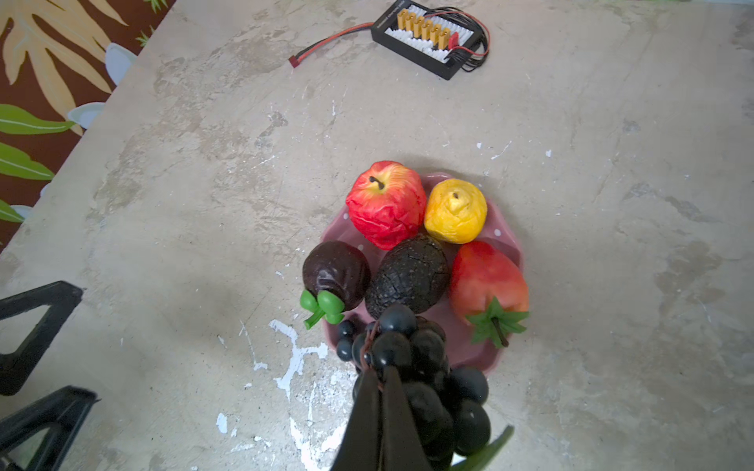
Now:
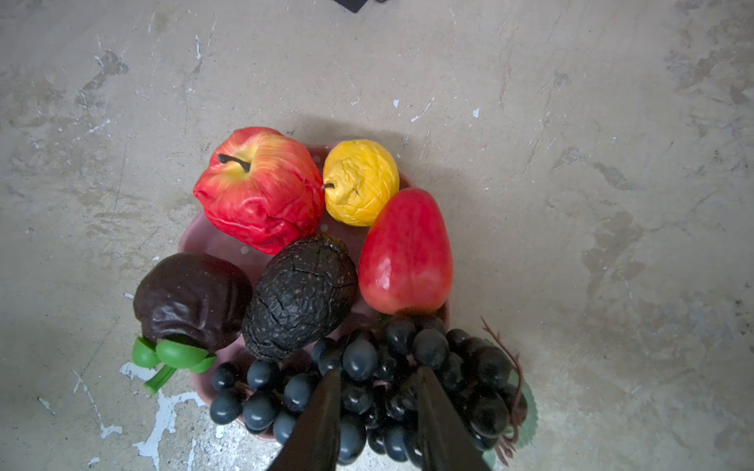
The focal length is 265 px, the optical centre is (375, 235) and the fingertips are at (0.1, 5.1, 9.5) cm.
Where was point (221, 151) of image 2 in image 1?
[368, 174]
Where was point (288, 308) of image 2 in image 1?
[404, 281]
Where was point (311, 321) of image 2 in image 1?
[419, 293]
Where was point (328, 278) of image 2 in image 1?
[431, 265]
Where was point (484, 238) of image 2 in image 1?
[555, 254]
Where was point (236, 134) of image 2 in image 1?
[376, 165]
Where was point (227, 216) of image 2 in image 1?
[368, 216]
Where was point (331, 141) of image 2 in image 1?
[426, 172]
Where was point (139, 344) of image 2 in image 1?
[305, 293]
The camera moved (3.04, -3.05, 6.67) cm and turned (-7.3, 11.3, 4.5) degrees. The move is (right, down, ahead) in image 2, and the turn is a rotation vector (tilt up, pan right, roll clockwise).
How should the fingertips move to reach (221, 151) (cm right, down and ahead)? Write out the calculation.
In image 1: (368, 174)
Lens distortion: small
With the camera's turn undone = (368, 174) rotated by (7.3, -11.3, -4.5) degrees = (307, 138)
Disparity in x = 307 - 221 = 86 px
Pixels from centre = 307 - 375 = -68 px
Depth = (focal length * move right - pixels from centre * move ahead) / disparity = (265 * 3.04 - (-68) * 6.67) / 86 = (805.6 - (-453.56)) / 86 = 1259.16 / 86 = 14.6 cm
Right of the camera ~ -8.5 cm
Down from the camera ~ -4.3 cm
Offset = (right, down, depth) - fingertips = (-8.5, -4.3, 14.6) - (0.1, 5.1, 9.5) = (-8.6, -9.4, 5.1) cm
Would the fingertips close on that exact spot? no
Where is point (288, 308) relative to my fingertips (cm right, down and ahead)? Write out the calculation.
In image 1: (404, 281)
Lens distortion: small
With the camera's turn undone = (404, 281) rotated by (7.3, -11.3, -4.5) degrees = (354, 246)
Disparity in x = 354 - 288 = 66 px
Pixels from centre = 354 - 375 = -21 px
Depth = (focal length * move right - pixels from centre * move ahead) / disparity = (265 * 3.04 - (-21) * 6.67) / 66 = (805.6 - (-140.07)) / 66 = 945.67 / 66 = 14.3 cm
Right of the camera ~ -4.7 cm
Down from the camera ~ 3.7 cm
Offset = (right, down, depth) - fingertips = (-4.7, 3.7, 14.3) - (0.1, 5.1, 9.5) = (-4.8, -1.4, 4.8) cm
Would the fingertips close on that exact spot? no
